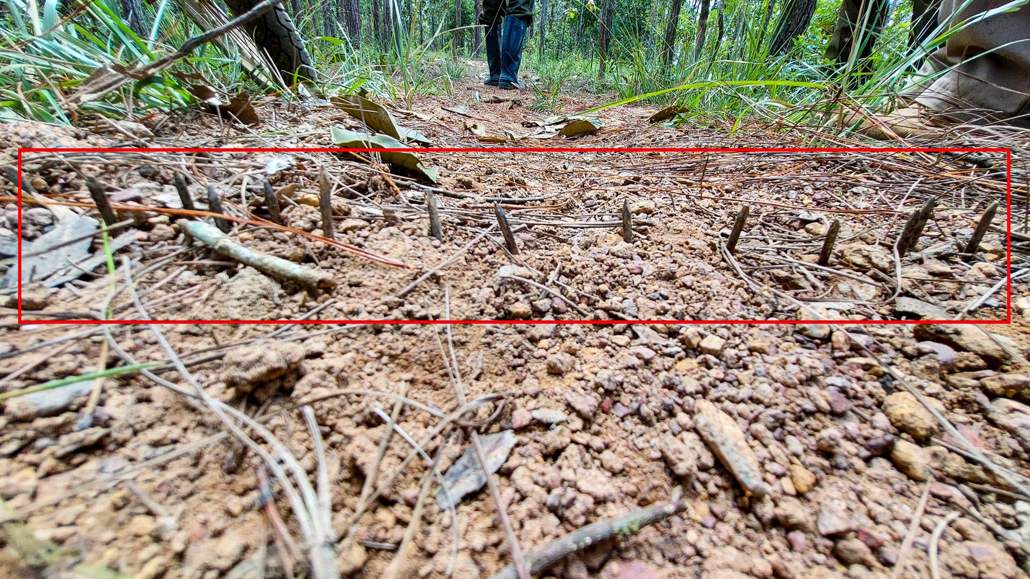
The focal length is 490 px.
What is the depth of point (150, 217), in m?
0.32
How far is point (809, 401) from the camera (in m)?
0.24
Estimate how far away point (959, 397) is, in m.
0.24
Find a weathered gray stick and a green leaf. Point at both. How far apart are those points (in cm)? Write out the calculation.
Weathered gray stick: at (255, 257), depth ≈ 29.6 cm
Green leaf: at (385, 155), depth ≈ 45.1 cm
Difference across the image ≈ 11.1 cm
Depth difference = 45.1 - 29.6 = 15.5 cm
Distance = sqrt(difference across the image^2 + depth difference^2) = sqrt(11.1^2 + 15.5^2) = 19.1 cm
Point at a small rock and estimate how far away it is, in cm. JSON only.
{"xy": [729, 446], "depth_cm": 21.8}
